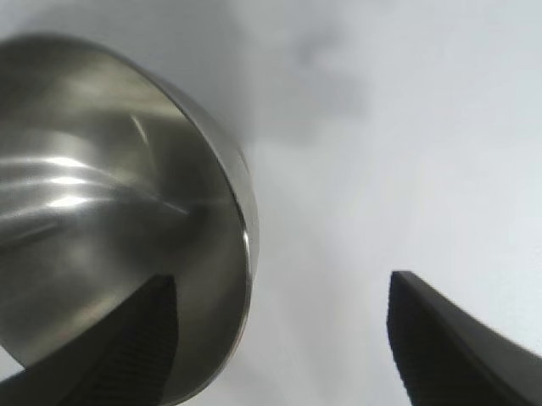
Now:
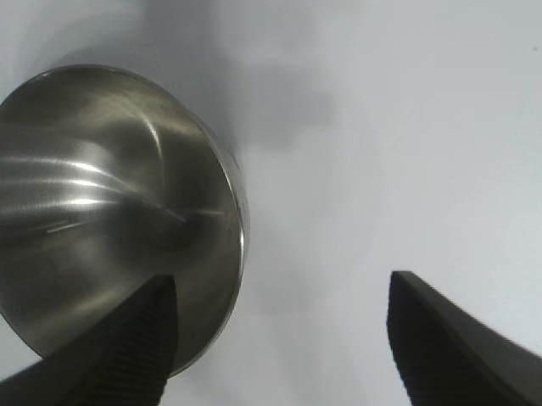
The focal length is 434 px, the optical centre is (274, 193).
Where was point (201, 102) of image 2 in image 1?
[192, 75]
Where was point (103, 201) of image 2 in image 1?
[92, 198]
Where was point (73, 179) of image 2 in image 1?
[53, 177]
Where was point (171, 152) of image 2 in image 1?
[163, 138]
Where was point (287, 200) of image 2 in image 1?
[300, 183]
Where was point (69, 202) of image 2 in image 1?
[54, 202]
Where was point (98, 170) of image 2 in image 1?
[81, 164]
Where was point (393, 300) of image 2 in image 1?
on the gripper
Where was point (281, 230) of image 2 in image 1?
[295, 217]
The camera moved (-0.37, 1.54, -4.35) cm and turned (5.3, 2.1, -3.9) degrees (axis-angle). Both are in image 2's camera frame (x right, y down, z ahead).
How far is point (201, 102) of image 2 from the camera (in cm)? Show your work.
In image 1: (192, 75)
Lens distortion: small
Corrected for the turn = (192, 75) rotated by (-5.3, -2.1, 3.9) degrees = (184, 111)
Parallax in x = 184 − 201 = -17 px
Pixels from centre = 184 − 274 = -90 px
Depth = (focal length × move right − pixels from centre × move ahead) ÷ parallax = (434 × (-0.37) − (-90) × (-4.35)) ÷ (-17) = (-160.58 − 391.5) ÷ (-17) = -552.08 ÷ (-17) = 32.5 cm
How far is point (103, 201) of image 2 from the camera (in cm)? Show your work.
In image 1: (92, 198)
Lens distortion: small
Corrected for the turn = (92, 198) rotated by (-5.3, -2.1, 3.9) degrees = (71, 225)
Parallax in x = 71 − 103 = -32 px
Pixels from centre = 71 − 274 = -203 px
Depth = (focal length × move right − pixels from centre × move ahead) ÷ parallax = (434 × (-0.37) − (-203) × (-4.35)) ÷ (-32) = (-160.58 − 883.05) ÷ (-32) = -1043.63 ÷ (-32) = 32.6 cm
